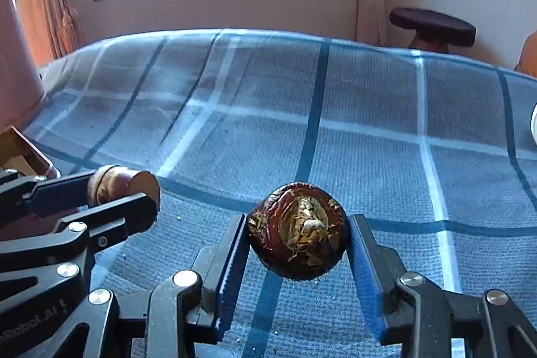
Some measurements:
Edge to edge, the dark round fruit spans 3.7 cm.
Relative to the camera, the dark round fruit sits at a depth of 10.3 cm.
